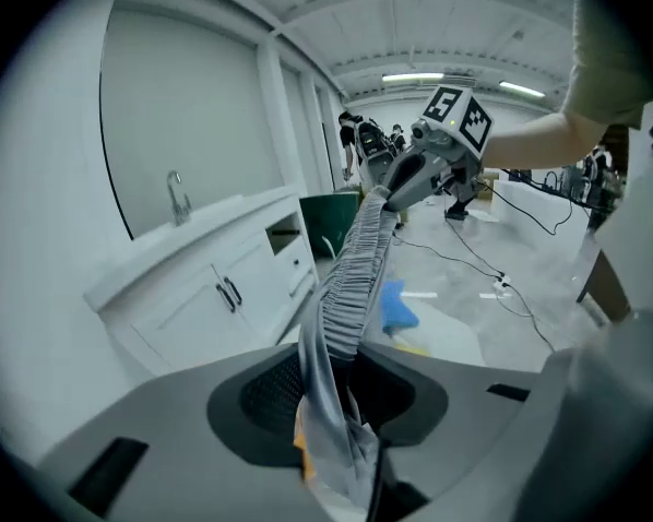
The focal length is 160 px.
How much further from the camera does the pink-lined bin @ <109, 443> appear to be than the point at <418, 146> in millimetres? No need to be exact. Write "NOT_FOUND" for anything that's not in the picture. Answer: NOT_FOUND
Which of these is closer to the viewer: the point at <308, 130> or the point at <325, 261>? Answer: The point at <325, 261>
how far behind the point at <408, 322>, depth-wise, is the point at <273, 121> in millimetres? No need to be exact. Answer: Approx. 783 mm
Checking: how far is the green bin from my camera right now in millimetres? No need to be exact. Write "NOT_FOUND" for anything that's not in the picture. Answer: Approx. 1450 mm
